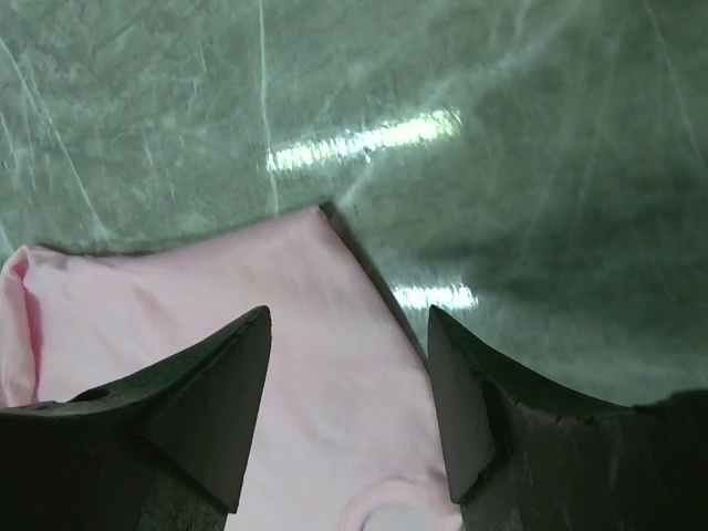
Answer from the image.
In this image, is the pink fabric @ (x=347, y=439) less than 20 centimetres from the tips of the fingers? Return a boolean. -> true
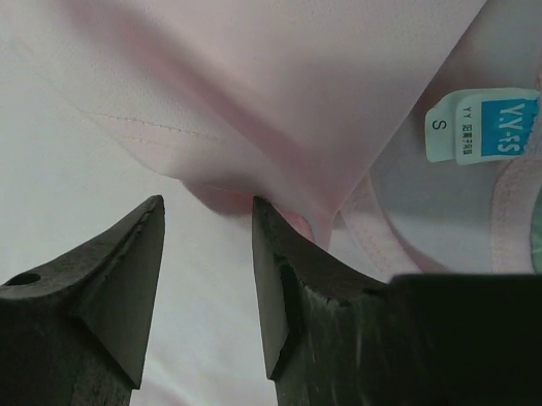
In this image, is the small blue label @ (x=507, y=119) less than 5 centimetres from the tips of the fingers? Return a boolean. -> false
